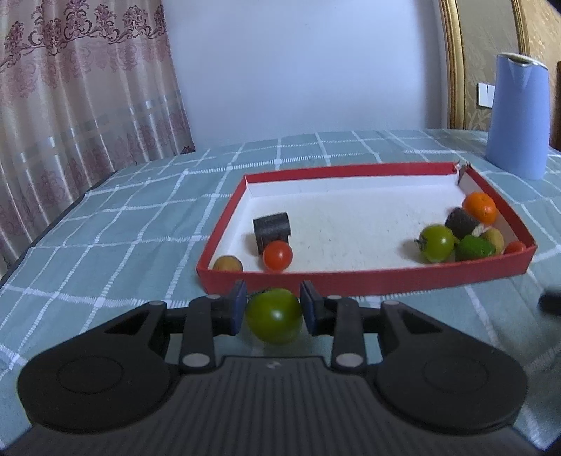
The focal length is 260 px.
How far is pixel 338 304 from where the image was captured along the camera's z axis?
9.7 cm

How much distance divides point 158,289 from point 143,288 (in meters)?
0.019

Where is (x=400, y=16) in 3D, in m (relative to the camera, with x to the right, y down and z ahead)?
(0.488, -0.791, 0.684)

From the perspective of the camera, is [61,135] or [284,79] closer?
[61,135]

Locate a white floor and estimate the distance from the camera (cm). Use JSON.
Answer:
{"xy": [349, 242], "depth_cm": 24.9}

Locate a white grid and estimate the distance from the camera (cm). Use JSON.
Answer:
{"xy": [115, 224], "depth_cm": 36.2}

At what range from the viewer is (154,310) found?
8.8cm

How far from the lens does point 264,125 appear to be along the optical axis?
1.125 metres

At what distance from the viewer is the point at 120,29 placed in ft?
2.562

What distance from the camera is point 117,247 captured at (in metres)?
0.305

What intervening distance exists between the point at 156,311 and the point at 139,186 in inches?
18.68

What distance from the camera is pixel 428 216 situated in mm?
263

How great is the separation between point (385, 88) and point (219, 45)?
739mm

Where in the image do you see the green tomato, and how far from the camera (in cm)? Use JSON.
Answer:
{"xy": [274, 315], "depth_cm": 12.9}

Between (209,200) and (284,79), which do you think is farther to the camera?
(284,79)

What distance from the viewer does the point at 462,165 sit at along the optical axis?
29.5 centimetres

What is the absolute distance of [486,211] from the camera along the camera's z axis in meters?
0.210

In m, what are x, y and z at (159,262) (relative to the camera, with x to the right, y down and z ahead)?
(-0.126, 0.045, 0.267)

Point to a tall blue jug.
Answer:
(519, 116)

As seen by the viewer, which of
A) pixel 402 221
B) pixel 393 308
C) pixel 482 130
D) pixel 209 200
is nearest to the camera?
pixel 393 308

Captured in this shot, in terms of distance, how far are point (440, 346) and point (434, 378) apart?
1.5 centimetres
